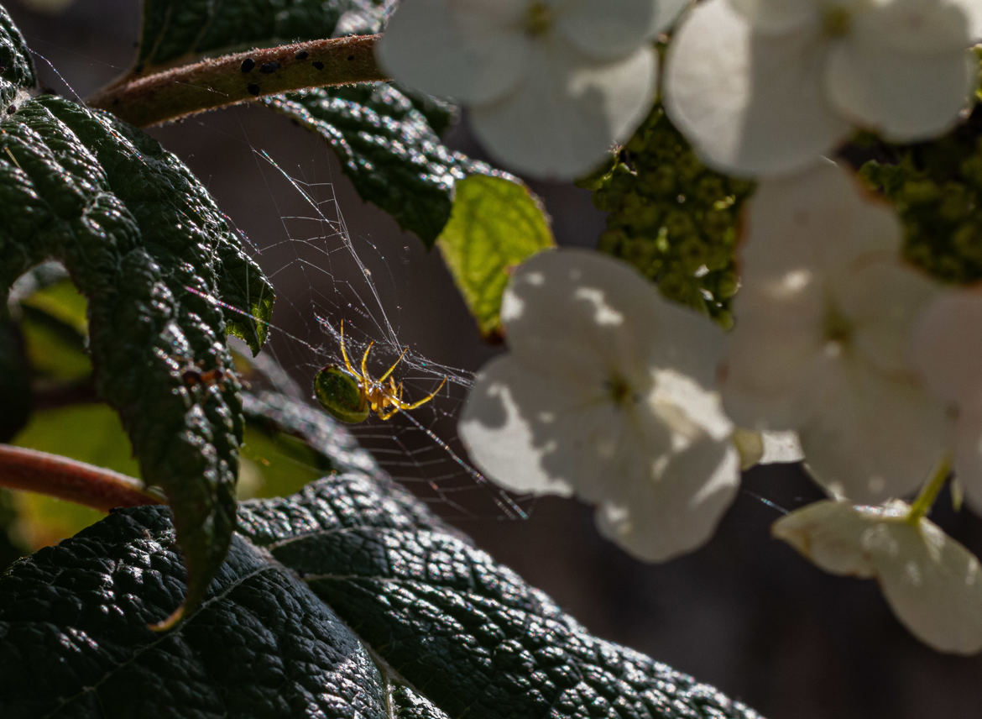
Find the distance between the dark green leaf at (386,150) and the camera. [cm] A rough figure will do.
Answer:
19
